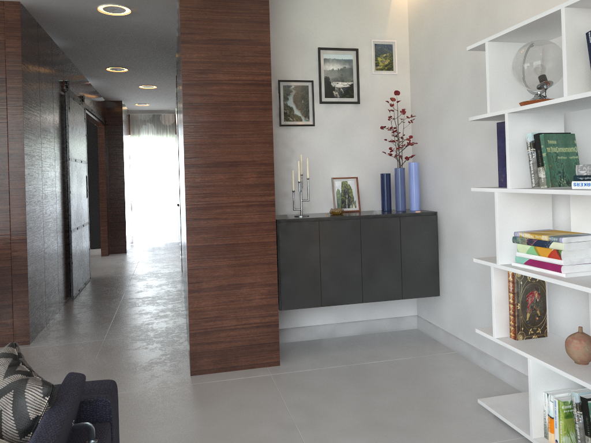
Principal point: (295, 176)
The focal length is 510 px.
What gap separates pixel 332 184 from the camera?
147 inches

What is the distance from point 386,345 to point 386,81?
1917 mm

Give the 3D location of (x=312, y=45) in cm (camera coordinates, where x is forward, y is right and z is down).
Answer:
(373, 12, -96)

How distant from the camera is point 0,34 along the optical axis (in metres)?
3.76

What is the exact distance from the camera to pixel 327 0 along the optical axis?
3.76m

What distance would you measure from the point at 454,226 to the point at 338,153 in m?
0.97

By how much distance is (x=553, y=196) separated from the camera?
2463 millimetres

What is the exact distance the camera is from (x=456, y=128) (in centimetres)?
329

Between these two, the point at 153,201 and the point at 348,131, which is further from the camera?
the point at 153,201

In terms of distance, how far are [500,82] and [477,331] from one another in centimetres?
125

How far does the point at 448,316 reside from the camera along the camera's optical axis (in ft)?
11.3

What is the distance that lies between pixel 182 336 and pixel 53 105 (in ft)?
8.21

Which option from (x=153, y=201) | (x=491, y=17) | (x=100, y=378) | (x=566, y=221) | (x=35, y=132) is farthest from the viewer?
(x=153, y=201)

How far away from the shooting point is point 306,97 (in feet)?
12.2

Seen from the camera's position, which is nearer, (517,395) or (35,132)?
(517,395)

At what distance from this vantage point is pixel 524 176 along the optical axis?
7.59ft

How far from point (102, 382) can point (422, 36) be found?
304cm

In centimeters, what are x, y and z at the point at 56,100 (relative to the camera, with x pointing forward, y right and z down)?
(491, -230, -73)

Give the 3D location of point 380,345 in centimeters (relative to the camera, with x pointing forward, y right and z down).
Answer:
(353, 59, 117)

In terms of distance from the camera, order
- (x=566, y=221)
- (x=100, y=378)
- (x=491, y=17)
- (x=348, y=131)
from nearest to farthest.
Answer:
(x=566, y=221), (x=491, y=17), (x=100, y=378), (x=348, y=131)

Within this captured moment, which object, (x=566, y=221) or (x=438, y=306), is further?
(x=438, y=306)

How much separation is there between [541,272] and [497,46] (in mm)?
1067

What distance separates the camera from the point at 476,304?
312 cm
